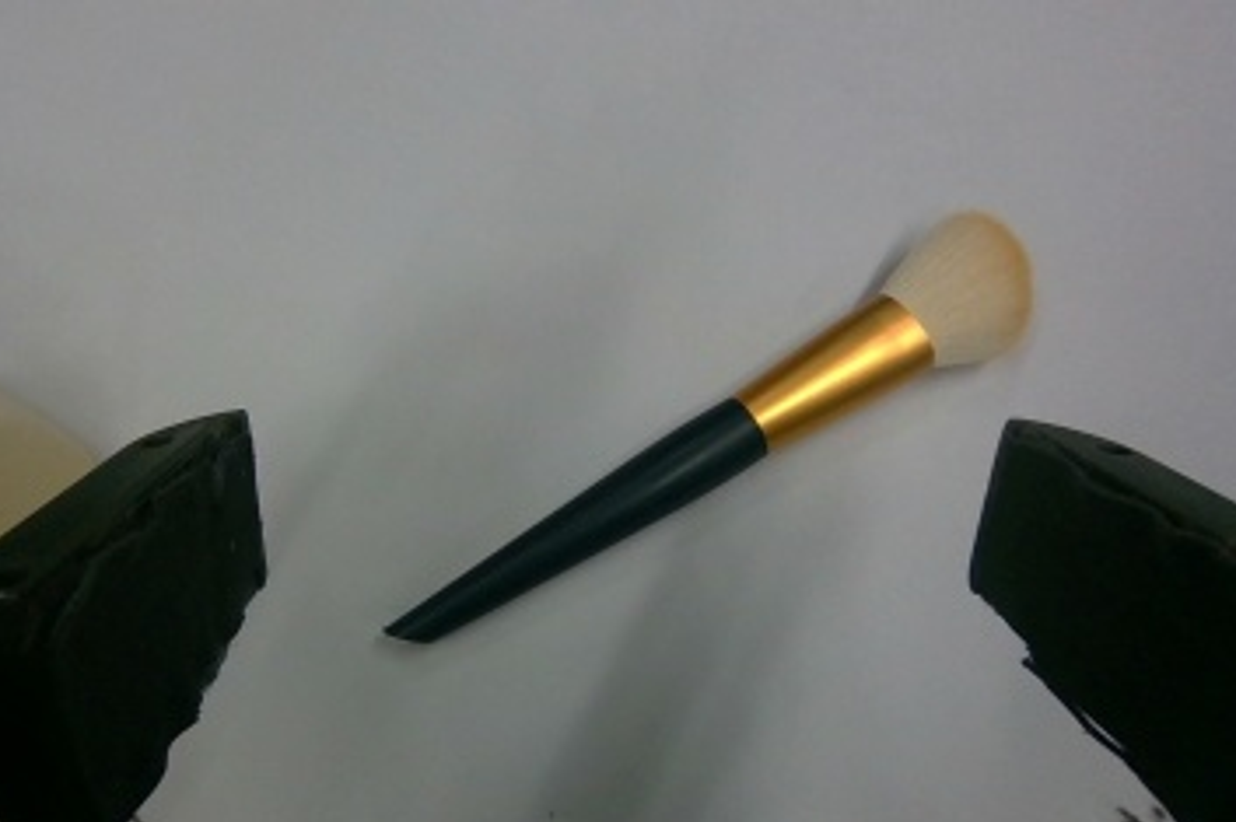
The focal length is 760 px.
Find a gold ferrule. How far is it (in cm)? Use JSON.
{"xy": [870, 355], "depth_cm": 17.8}
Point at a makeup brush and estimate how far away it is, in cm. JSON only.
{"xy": [947, 316], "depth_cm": 17.6}
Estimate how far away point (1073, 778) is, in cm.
16.1
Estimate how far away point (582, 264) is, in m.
0.21
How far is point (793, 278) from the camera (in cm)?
20.5
